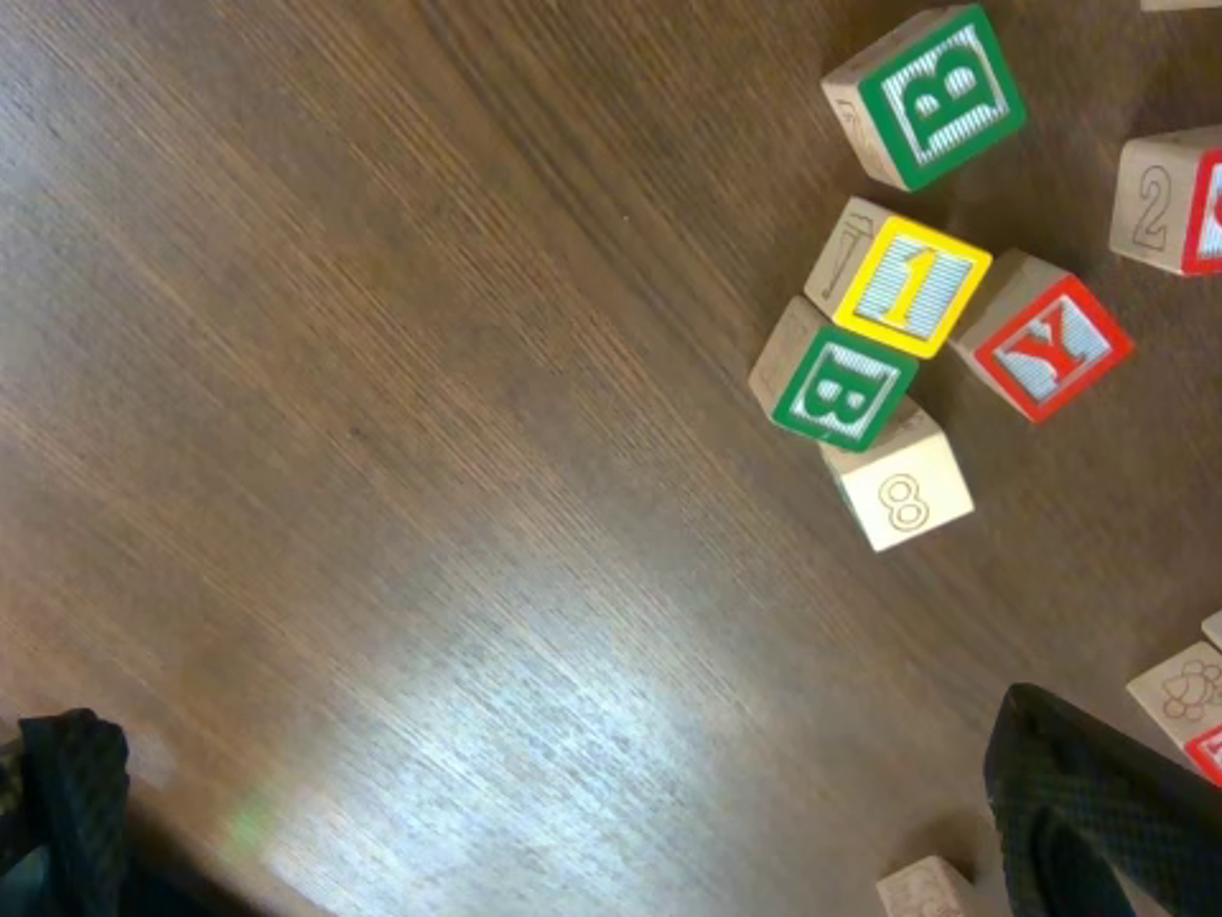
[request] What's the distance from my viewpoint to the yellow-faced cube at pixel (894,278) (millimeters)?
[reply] It's 208 millimeters away.
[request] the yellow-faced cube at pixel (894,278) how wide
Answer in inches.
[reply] My estimate is 1.5 inches.
